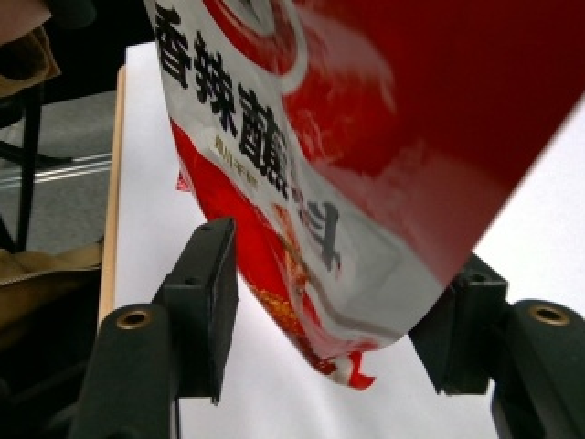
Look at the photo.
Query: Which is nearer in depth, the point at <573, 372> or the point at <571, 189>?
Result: point at <573, 372>
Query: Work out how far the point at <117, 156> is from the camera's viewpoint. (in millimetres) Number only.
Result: 323
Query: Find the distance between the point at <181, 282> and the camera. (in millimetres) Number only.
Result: 71
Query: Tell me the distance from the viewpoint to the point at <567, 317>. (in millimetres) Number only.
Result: 67
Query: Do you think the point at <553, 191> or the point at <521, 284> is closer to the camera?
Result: point at <521, 284>
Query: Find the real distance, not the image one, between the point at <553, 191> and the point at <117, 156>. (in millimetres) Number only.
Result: 325
